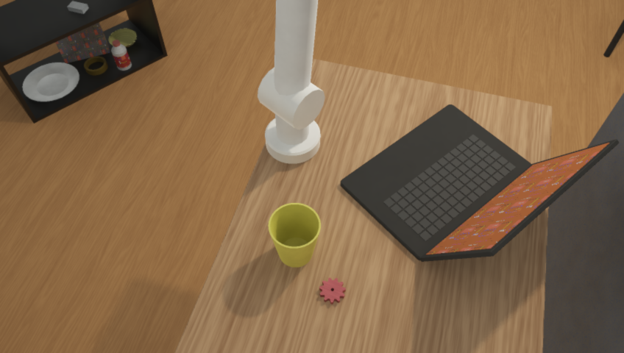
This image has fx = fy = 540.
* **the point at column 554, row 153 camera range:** 2.15 m
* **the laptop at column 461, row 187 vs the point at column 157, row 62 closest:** the laptop at column 461, row 187
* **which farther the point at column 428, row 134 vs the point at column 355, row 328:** the point at column 428, row 134
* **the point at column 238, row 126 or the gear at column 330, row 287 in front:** the gear at column 330, row 287
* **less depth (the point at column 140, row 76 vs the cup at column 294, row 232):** the cup at column 294, row 232
